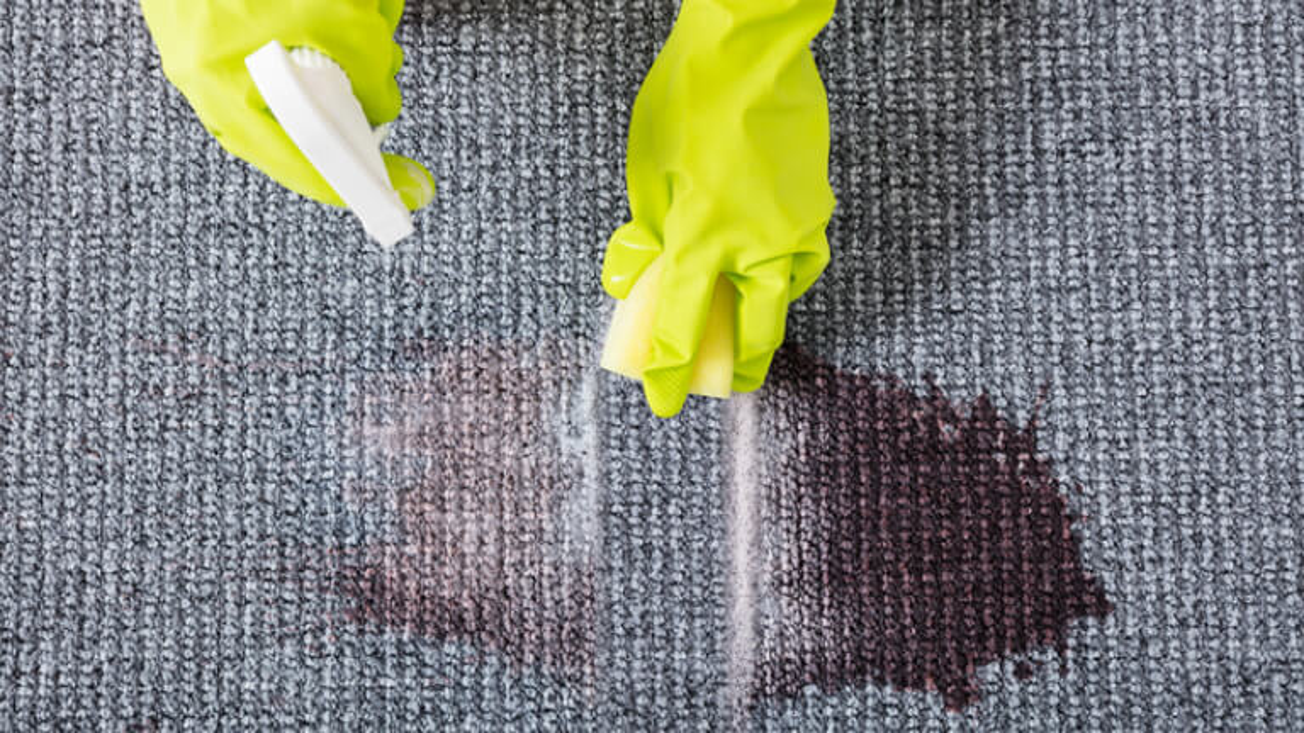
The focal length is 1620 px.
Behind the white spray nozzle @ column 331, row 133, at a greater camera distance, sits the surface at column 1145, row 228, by 166 mm.
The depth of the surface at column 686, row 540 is 839 mm.
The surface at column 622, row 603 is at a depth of 836 mm.
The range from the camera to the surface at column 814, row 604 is 835 mm.
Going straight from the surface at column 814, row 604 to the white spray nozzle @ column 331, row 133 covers 347 mm.
